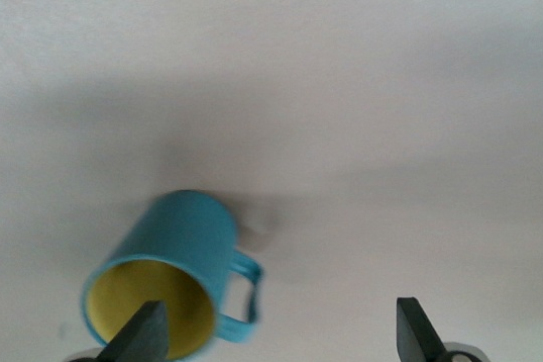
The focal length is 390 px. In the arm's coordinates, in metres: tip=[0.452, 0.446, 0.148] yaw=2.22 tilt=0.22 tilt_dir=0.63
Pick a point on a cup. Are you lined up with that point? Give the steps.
Cup: at (177, 258)
Spot straight below the gripper: (292, 177)
Gap right in the picture ≈ -0.060 m
Gap up in the picture ≈ -0.007 m
Picture right, in the arm's axes = (cos(yaw), sin(yaw)) = (cos(2.22), sin(2.22)) = (-0.605, 0.797)
Picture up, in the arm's axes = (-sin(yaw), cos(yaw)) = (-0.797, -0.605)
Move = gap right × picture right + gap up × picture up = -0.060 × (-0.605, 0.797) + (-0.007) × (-0.797, -0.605) = (0.042, -0.044) m
Target = tip + move = (0.452, 0.446) + (0.042, -0.044) = (0.494, 0.402) m
Distance to move = √(0.042² + (-0.044)²) = 0.061 m
Lined up (within 0.02 m)? 0.061 ≥ 0.02, so no
